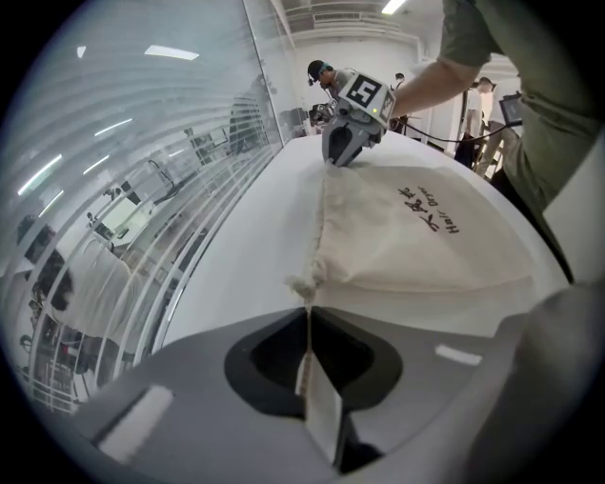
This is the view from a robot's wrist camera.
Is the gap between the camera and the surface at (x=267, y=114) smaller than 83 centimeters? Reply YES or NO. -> YES
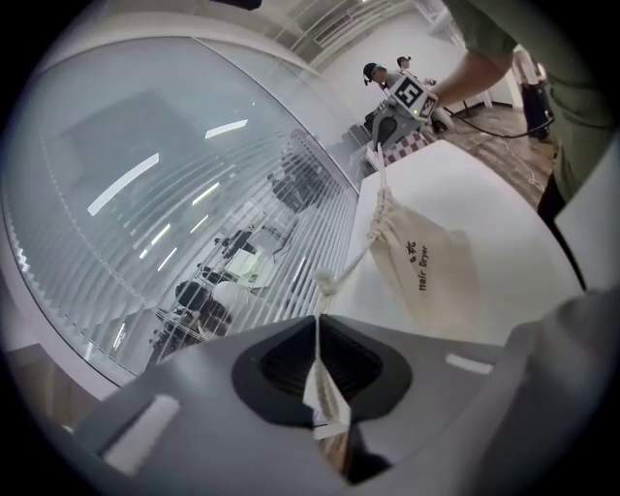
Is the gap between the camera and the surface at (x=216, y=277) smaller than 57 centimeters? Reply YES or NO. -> YES
